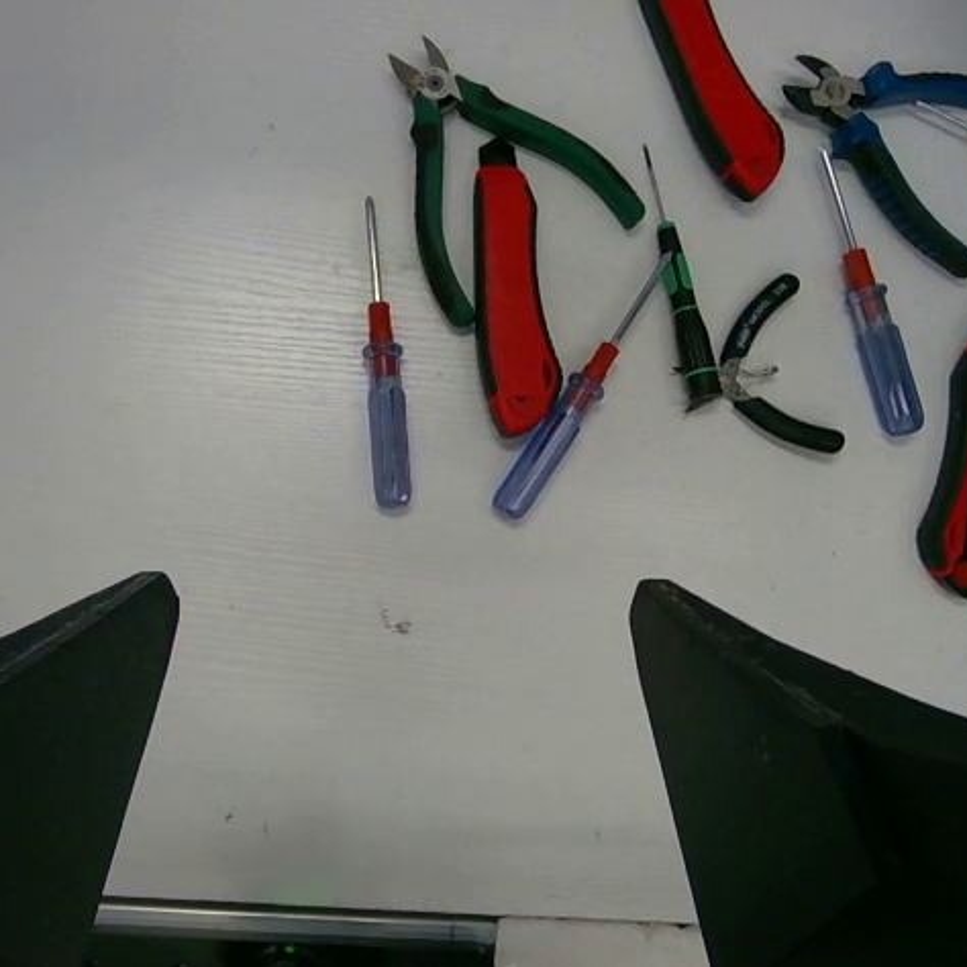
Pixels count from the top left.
**Question:** What's nearer the fingertips, the screwdriver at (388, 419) or the green pliers?
**Answer:** The screwdriver

**Question:** How far ahead of your fingertips is the utility knife, counting only the way the gripper faces?
**Answer:** 0.25 m

**Question:** Which direction, left or right, aligns the end effector with the utility knife?
**Answer:** Right

